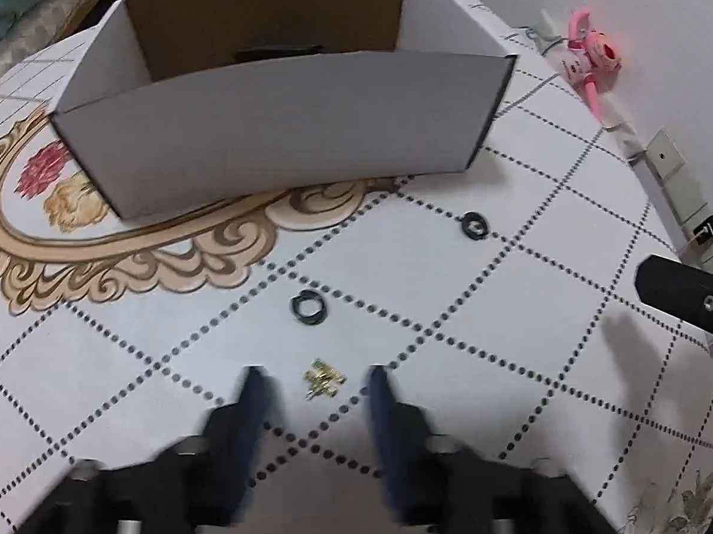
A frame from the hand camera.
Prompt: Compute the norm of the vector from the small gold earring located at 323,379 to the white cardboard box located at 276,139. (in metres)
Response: 0.091

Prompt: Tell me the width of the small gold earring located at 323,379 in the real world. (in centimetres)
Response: 1.4

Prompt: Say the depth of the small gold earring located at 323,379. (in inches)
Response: 5.0

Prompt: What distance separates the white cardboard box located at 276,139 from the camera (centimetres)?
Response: 13.1

